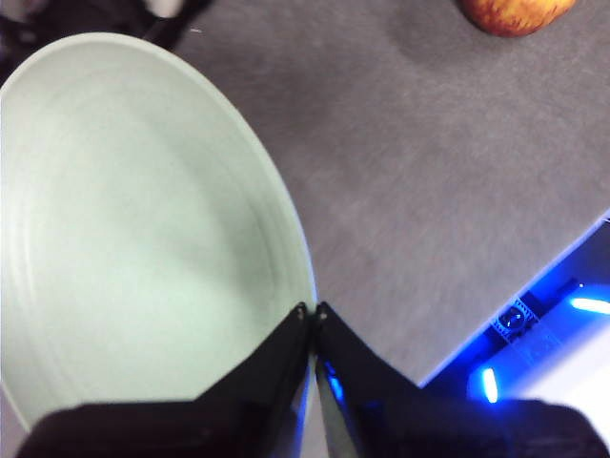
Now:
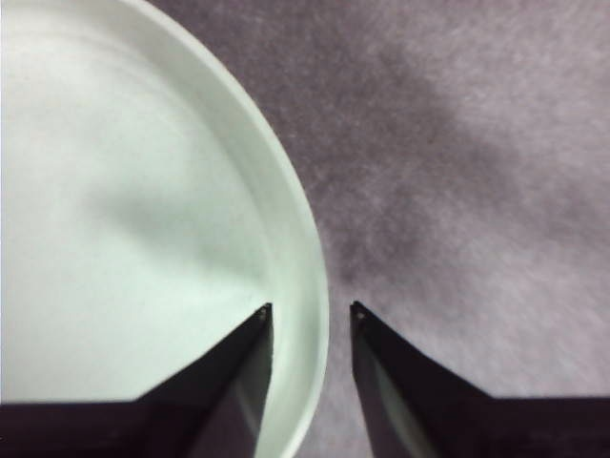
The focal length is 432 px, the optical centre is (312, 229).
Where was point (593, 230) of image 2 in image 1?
[516, 173]
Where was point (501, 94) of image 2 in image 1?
[467, 112]
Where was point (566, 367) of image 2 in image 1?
[512, 247]
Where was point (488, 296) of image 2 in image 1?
[468, 209]
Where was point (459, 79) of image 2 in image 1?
[448, 106]
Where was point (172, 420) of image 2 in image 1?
on the gripper
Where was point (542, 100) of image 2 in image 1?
[486, 114]
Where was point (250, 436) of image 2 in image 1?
on the gripper
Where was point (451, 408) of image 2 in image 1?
on the gripper
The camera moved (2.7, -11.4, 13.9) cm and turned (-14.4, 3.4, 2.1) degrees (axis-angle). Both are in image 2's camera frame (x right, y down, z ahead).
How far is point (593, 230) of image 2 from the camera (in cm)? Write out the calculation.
Same point in image 1: (516, 173)
Lens distortion: small
With the camera's turn undone = (516, 173) rotated by (14.4, -3.4, -2.1) degrees = (494, 52)
Shift in y = 52 - 230 = -178 px
Pixels from centre = 52 - 229 = -177 px
Depth = (focal length × move down - pixels from centre × move ahead) / shift = (432 × (-11.4) - (-177) × 13.9) / (-178) = (-4924.8 - (-2460.3)) / (-178) = -2464.5 / (-178) = 13.8 cm
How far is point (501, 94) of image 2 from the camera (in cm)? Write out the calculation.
Same point in image 1: (467, 112)
Lens distortion: small
With the camera's turn undone = (467, 112) rotated by (14.4, -3.4, -2.1) degrees = (447, -18)
Shift in y = -18 - 94 = -112 px
Pixels from centre = -18 - 229 = -247 px
Depth = (focal length × move down - pixels from centre × move ahead) / shift = (432 × (-11.4) - (-247) × 13.9) / (-112) = (-4924.8 - (-3433.3)) / (-112) = -1491.5 / (-112) = 13.3 cm
